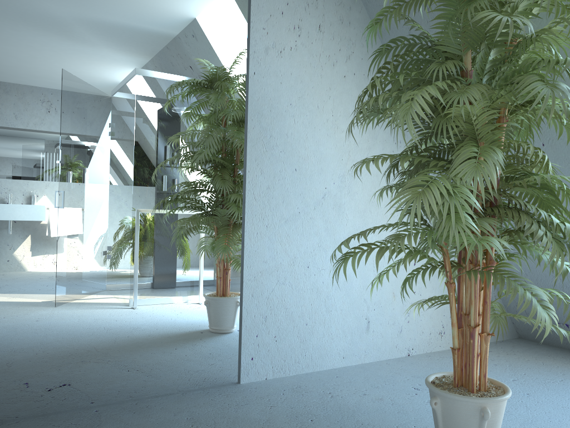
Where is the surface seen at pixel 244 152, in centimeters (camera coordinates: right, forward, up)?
(-20, 245, 31)

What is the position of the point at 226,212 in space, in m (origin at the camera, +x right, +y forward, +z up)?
(-0.28, 2.41, 0.01)

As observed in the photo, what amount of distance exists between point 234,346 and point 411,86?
1482mm

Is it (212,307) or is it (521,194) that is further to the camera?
(212,307)

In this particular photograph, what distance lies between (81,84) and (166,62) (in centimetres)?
39

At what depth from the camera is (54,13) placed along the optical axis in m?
2.01

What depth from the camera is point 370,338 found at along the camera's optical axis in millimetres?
2863

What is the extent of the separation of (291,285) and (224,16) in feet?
4.53

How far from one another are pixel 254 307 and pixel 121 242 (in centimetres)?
73

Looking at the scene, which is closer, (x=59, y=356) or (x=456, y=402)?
(x=456, y=402)

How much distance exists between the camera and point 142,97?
2195mm

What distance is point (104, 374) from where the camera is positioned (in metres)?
2.12

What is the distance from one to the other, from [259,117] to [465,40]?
112 centimetres

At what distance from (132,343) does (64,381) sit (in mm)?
303

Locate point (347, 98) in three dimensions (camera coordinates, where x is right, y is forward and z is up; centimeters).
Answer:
(35, 276, 64)

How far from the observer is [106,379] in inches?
83.6

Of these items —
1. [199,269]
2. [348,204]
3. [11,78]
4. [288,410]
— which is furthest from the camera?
[348,204]

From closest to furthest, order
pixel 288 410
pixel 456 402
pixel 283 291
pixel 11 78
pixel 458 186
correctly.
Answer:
pixel 458 186 < pixel 456 402 < pixel 11 78 < pixel 288 410 < pixel 283 291

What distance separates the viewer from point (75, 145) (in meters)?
2.05

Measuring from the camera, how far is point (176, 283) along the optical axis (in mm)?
2280

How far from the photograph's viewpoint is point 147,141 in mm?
2205

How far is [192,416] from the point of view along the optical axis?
2034mm
